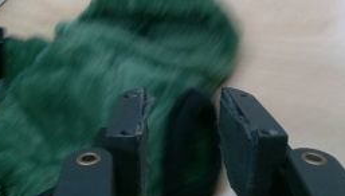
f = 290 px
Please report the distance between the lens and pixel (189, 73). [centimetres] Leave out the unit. 15.3
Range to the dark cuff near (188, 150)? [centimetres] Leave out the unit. 11.7
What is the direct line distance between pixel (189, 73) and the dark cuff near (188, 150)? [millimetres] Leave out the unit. 50
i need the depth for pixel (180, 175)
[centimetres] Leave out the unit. 11.3
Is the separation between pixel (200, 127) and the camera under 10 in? Yes.
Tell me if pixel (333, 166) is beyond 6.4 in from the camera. No.
